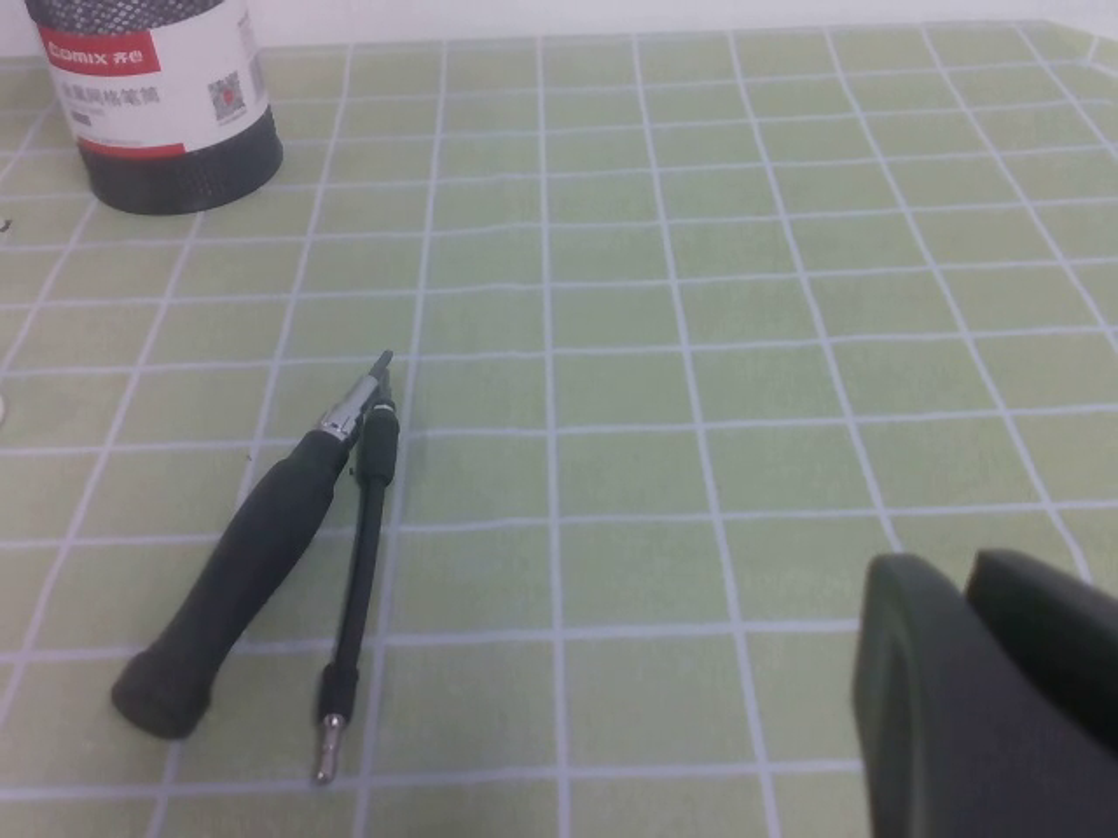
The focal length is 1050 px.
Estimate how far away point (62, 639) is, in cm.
29.3
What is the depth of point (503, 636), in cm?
28.9
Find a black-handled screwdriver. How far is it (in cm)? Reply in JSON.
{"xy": [161, 690], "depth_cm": 26.1}
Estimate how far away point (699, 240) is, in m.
0.428
